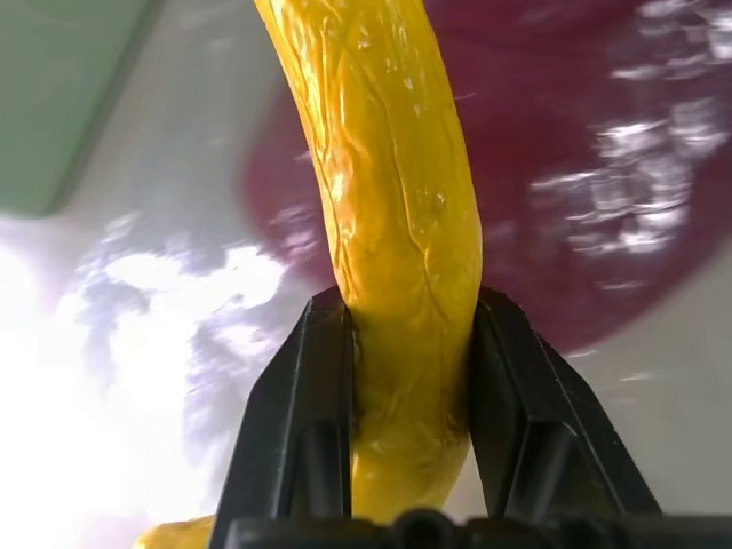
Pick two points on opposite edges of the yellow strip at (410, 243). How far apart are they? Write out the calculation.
Actual size ≈ 2.5 cm
Opposite edges: (330, 259), (481, 230)
Size in pixels = √((481 − 330)² + (259 − 230)²) = 154 px
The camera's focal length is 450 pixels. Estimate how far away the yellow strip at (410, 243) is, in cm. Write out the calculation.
Distance = focal length × actual size / size in pixels = 450 × 2.5 / 154 = 7.3 cm
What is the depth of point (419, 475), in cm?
8.2
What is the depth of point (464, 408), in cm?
7.9
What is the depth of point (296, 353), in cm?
7.0
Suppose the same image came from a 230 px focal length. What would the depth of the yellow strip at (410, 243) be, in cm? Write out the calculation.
Distance = focal length × actual size / size in pixels = 230 × 2.5 / 154 = 3.7 cm
